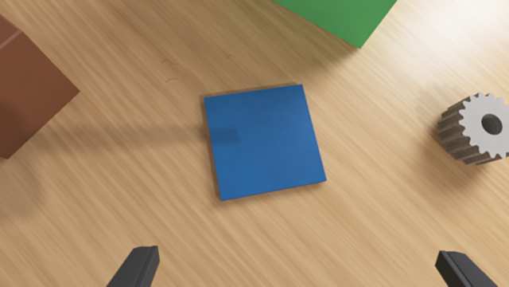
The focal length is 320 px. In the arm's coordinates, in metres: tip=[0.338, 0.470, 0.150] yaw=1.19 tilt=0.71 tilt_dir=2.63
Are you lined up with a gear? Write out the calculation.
Gear: at (470, 131)
Going straight down, the gripper lands at: (263, 246)
Gap right in the picture ≈ 0.115 m
Gap up in the picture ≈ 0.063 m
Picture right, in the arm's axes = (cos(yaw), sin(yaw)) = (cos(1.19), sin(1.19)) = (0.372, 0.928)
Picture up, in the arm's axes = (-sin(yaw), cos(yaw)) = (-0.928, 0.372)
Move = gap right · picture right + gap up · picture up = 0.115 · (0.372, 0.928) + 0.063 · (-0.928, 0.372) = (-0.016, 0.130) m
New position = tip + move = (0.338, 0.470) + (-0.016, 0.130) = (0.322, 0.600) m
Length of the move = √((-0.016)² + 0.130²) = 0.131 m
Lined up (within 0.02 m)? 0.131 ≥ 0.02, so no
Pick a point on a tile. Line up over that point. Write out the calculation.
Tile: at (263, 141)
Going straight down, the gripper lands at: (263, 246)
Gap right in the picture ≈ 0.000 m
Gap up in the picture ≈ 0.057 m
Picture right, in the arm's axes = (cos(yaw), sin(yaw)) = (cos(1.19), sin(1.19)) = (0.372, 0.928)
Picture up, in the arm's axes = (-sin(yaw), cos(yaw)) = (-0.928, 0.372)
Move = gap right · picture right + gap up · picture up = 0.000 · (0.372, 0.928) + 0.057 · (-0.928, 0.372) = (-0.053, 0.021) m
New position = tip + move = (0.338, 0.470) + (-0.053, 0.021) = (0.285, 0.491) m
Length of the move = √((-0.053)² + 0.021²) = 0.057 m
Lined up already (within 0.02 m)? 0.057 ≥ 0.02, so no
